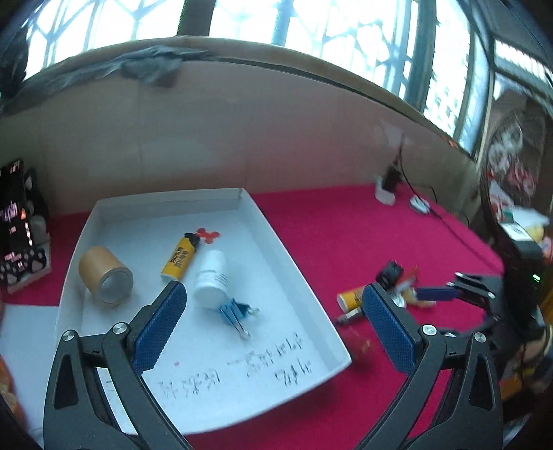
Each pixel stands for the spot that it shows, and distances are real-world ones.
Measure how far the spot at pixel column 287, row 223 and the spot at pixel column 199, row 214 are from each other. 14.6 centimeters
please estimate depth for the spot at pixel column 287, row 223 35.9 centimeters
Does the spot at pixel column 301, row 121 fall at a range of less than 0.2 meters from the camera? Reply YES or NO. NO
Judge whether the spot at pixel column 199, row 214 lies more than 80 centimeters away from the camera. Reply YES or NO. NO
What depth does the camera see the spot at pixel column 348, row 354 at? 14.7 centimeters
